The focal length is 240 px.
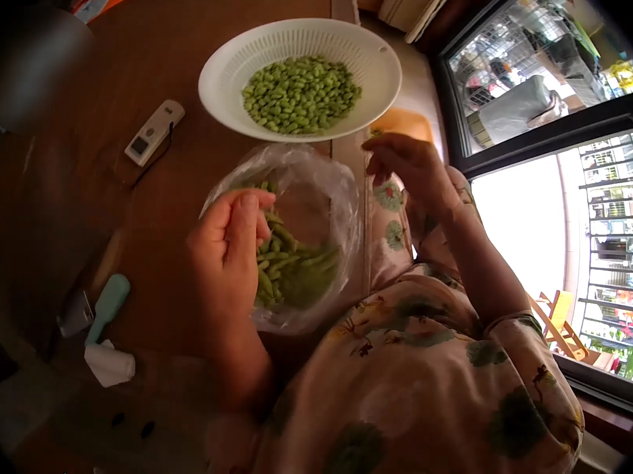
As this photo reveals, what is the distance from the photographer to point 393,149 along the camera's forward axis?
0.263 m

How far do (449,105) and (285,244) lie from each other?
109.4 centimetres

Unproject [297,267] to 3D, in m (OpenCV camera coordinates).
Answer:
(-0.028, 0.043, 0.347)

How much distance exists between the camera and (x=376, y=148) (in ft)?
0.920

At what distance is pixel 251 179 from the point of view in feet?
1.094

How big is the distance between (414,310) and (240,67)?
18.59 inches

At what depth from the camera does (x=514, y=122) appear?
77.3cm

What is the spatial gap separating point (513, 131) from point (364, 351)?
1.239 m

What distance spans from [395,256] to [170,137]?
443 millimetres

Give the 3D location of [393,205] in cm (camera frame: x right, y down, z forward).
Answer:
(13.8, -5.9, 42.0)

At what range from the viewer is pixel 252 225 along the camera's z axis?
0.189m

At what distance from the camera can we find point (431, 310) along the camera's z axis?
13.10 inches

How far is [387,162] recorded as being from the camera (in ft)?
0.913

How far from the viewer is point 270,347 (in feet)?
0.954

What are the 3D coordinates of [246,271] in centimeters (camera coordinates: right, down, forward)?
(-5.6, 2.7, 18.6)

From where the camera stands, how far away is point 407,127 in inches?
29.97

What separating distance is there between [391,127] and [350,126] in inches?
24.04

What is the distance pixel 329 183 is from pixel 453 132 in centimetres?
92.4
